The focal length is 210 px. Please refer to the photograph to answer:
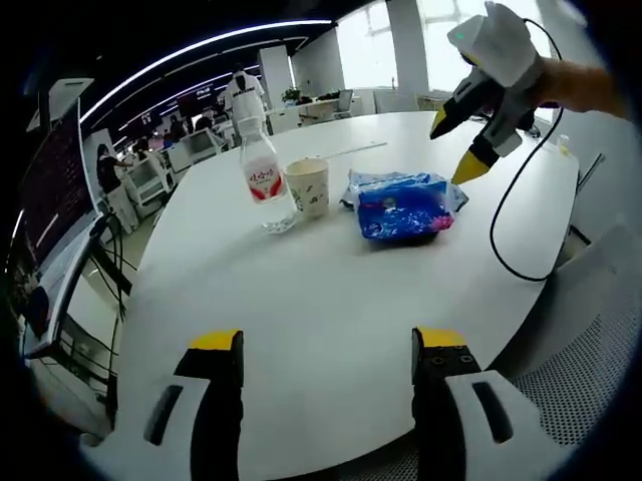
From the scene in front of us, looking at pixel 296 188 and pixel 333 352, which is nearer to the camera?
pixel 333 352

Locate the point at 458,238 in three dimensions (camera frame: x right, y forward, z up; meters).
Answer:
(0.184, 0.258, -0.001)

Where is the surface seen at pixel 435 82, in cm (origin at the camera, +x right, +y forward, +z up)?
(148.9, 204.3, 215.4)

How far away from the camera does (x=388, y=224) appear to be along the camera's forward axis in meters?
0.264

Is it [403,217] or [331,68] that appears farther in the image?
[331,68]

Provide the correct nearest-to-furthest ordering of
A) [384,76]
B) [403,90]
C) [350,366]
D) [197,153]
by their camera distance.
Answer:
[350,366] < [197,153] < [403,90] < [384,76]

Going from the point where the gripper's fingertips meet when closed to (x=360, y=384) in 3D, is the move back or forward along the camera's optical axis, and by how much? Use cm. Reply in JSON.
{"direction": "forward", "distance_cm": 2.4}

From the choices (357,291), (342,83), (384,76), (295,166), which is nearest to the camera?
(357,291)

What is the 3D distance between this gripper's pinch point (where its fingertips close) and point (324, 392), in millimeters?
84

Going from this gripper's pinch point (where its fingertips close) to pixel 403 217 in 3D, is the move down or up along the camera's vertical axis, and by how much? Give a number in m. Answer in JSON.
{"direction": "up", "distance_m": 0.078}

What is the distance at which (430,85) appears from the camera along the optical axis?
2140 mm

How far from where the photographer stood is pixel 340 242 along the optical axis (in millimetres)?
290

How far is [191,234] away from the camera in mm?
371

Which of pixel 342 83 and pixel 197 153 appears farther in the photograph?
pixel 342 83

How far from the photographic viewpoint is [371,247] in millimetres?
273

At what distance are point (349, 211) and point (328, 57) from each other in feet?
18.448

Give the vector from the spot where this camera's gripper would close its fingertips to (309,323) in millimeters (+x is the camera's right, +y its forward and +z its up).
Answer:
(-16, 79, -36)

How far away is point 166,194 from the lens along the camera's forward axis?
2.017 m

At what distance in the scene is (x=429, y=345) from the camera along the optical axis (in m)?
0.085

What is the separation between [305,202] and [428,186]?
0.600 feet

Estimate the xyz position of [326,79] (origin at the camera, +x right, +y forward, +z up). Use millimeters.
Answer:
(-39, 4366, 4123)

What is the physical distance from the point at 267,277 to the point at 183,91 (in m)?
5.990

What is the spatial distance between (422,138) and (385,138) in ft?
0.452

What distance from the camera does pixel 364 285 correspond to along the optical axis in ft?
0.755

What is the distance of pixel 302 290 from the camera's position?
0.778ft

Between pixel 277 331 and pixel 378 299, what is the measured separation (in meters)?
0.111

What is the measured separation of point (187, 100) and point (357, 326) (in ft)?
11.424
